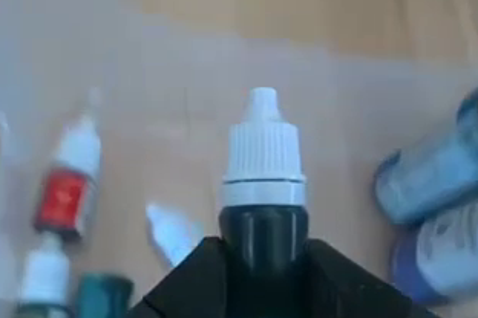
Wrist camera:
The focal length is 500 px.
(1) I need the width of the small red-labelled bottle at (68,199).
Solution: ~0.7 in
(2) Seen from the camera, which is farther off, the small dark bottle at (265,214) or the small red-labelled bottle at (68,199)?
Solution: the small red-labelled bottle
